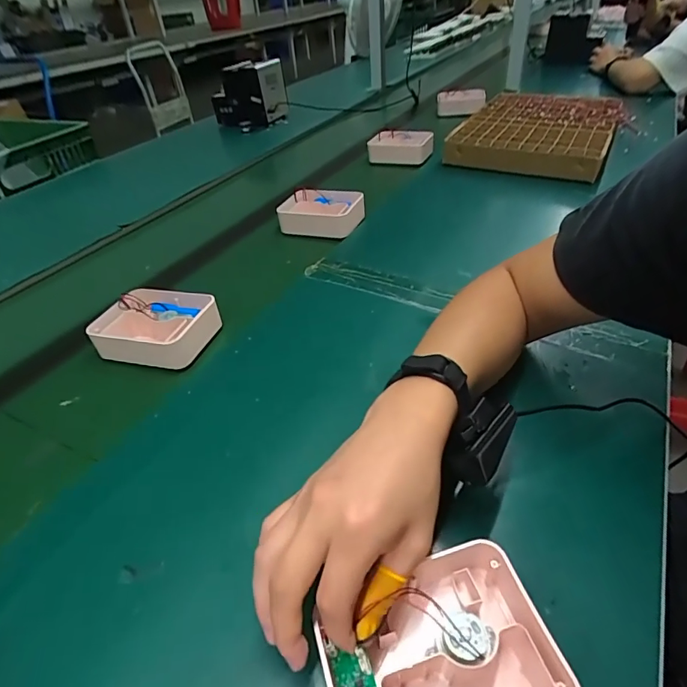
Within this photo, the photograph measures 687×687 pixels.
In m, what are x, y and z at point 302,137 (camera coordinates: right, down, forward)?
(-0.106, -0.529, 1.165)

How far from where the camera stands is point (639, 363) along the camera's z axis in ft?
1.535

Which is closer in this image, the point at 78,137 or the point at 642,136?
the point at 642,136

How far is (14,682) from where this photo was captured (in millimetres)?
284

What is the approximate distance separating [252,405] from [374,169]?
2.312 ft

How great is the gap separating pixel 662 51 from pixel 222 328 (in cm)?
127.3

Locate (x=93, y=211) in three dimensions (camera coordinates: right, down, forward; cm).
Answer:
(-78.1, -41.3, 141.8)

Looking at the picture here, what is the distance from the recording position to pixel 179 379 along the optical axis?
49.6 centimetres

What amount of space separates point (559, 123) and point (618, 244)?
747mm

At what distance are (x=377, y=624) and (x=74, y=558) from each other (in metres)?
0.242

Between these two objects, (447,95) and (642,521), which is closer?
(642,521)

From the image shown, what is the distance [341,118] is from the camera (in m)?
1.286

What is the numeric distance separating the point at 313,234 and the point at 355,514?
562mm

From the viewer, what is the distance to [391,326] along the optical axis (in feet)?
1.771

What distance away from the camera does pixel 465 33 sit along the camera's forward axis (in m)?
2.087

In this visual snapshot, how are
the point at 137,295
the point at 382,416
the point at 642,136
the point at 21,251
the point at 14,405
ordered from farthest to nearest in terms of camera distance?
1. the point at 642,136
2. the point at 21,251
3. the point at 137,295
4. the point at 14,405
5. the point at 382,416

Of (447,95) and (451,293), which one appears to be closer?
(451,293)

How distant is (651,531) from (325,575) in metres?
0.284

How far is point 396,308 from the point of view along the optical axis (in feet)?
1.852

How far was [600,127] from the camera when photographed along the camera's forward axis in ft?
2.939

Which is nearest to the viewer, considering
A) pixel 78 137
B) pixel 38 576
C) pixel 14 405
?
pixel 38 576

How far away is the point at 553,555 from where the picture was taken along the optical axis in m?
0.355

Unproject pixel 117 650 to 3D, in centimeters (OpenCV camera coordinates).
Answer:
(-14.8, 20.1, 29.7)
